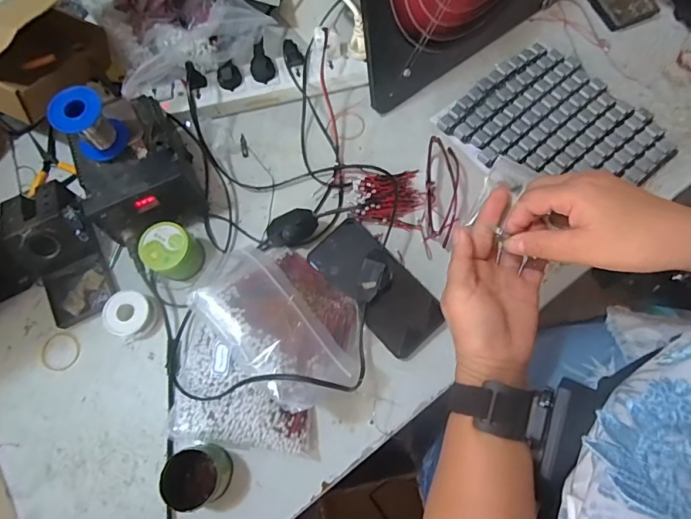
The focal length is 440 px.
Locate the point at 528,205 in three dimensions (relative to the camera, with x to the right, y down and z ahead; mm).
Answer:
(138, -40, 334)

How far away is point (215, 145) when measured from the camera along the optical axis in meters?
0.594

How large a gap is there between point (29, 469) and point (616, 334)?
0.615 m

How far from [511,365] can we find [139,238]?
41.6cm

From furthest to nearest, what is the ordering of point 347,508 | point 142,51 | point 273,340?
1. point 347,508
2. point 142,51
3. point 273,340

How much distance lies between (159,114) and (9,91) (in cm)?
17.2

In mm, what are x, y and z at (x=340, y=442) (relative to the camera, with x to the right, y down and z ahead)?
(-5, 198, 481)

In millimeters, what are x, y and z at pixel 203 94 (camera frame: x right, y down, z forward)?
(-191, -222, 598)

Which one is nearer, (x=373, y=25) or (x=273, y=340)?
(x=273, y=340)

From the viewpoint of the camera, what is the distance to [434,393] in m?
0.493

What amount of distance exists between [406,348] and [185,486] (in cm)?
26.7

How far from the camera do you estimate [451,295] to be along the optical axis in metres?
0.339

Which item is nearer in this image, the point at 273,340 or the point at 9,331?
the point at 273,340

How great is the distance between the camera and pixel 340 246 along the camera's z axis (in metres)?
0.534

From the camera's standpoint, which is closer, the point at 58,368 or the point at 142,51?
the point at 58,368

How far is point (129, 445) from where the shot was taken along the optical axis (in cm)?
48.6

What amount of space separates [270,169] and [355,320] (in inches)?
9.21

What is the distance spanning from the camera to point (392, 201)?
0.548 meters

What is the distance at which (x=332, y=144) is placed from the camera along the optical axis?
0.578 m

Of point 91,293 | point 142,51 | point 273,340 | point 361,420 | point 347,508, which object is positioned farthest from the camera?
point 347,508

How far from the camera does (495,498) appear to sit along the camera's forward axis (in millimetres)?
301

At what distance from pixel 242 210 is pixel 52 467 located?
0.355m

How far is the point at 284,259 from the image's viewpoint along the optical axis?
1.640ft
